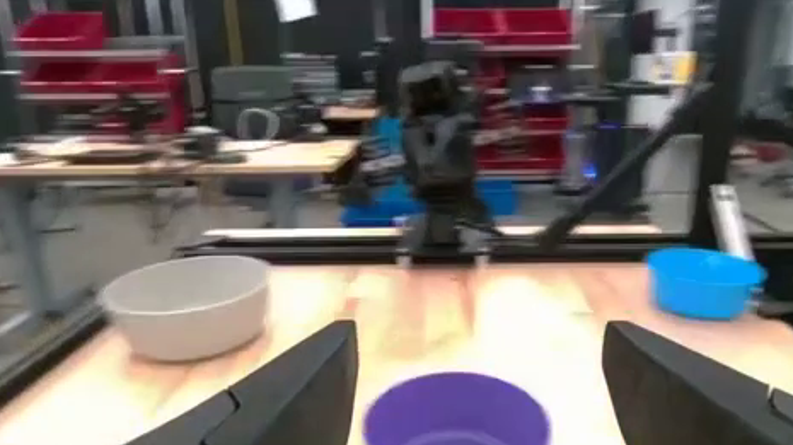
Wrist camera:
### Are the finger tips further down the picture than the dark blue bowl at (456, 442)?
no

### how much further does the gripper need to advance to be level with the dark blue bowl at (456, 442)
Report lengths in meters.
0.239

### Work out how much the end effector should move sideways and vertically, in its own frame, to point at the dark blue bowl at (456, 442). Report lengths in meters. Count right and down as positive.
0.005, 0.214

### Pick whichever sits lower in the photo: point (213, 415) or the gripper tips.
point (213, 415)

